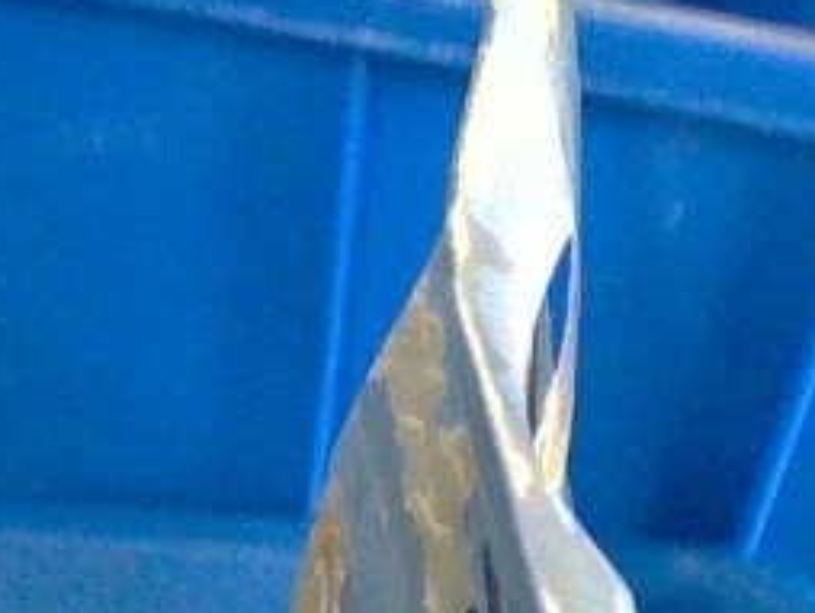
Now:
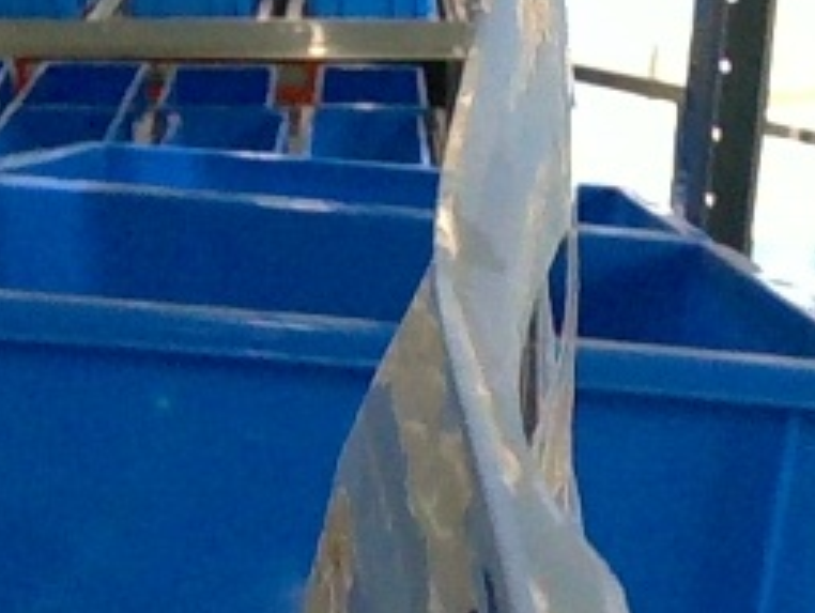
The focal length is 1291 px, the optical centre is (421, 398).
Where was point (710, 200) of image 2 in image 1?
out of view
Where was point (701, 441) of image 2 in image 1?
[767, 181]
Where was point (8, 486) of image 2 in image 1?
out of view
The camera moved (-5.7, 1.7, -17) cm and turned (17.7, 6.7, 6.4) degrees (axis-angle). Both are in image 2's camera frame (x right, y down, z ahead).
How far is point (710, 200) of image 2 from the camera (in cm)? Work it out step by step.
Match in image 1: out of view, so can't triangulate
Estimated depth ≈ 89.9 cm
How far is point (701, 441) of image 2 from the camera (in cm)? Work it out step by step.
Match in image 1: (767, 181)
Lens distortion: small
With the camera's turn undone = (767, 181) rotated by (-17.7, -6.7, -6.4) degrees = (603, 555)
Shift in y = 555 − 441 = 114 px
Pixels from centre = 555 − 398 = 157 px
Depth = (focal length × move down − pixels from centre × move ahead) ÷ shift = (1291 × 1.7 − 157 × (-17)) ÷ 114 = (2194.7 − (-2669)) ÷ 114 = 4863.7 ÷ 114 = 42.7 cm
